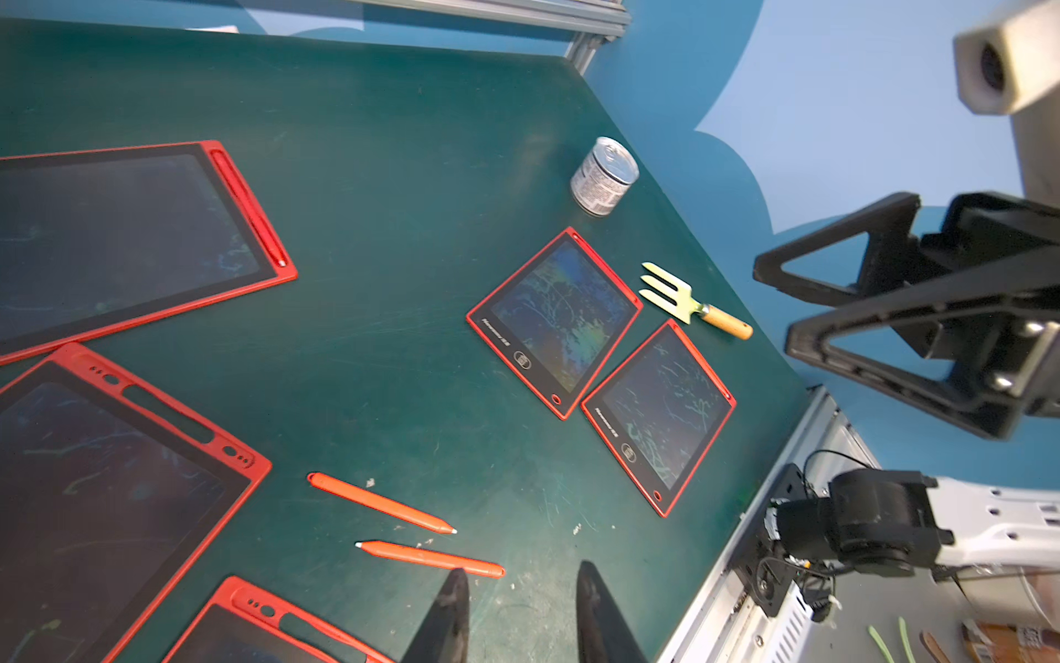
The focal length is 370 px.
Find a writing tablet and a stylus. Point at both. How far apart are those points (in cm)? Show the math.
Writing tablet: at (660, 406), depth ≈ 44.6 cm
Stylus: at (329, 484), depth ≈ 26.9 cm
Difference across the image ≈ 30.6 cm
Depth difference = 44.6 - 26.9 = 17.7 cm
Total distance = √(difference across the image² + depth difference²) = √(30.6² + 17.7²) = 35.4 cm
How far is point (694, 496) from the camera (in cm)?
41.7
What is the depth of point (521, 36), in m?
0.587
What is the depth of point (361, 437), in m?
0.291
